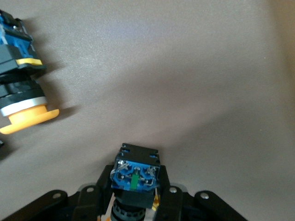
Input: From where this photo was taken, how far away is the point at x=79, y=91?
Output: 14.6cm.
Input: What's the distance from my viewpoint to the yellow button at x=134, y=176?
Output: 12.6cm.
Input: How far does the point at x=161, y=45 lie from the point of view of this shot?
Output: 13.8cm.
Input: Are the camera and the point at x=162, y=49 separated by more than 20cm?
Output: No.
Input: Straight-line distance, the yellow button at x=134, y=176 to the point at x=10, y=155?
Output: 11.8cm.
